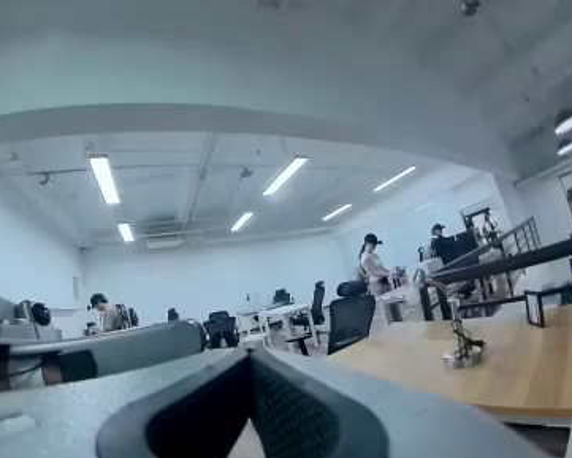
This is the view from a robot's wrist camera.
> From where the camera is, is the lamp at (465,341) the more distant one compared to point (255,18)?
no
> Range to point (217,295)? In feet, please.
approx. 18.4 ft
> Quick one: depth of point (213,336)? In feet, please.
approx. 11.1 ft
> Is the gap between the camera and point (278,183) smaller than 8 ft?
no
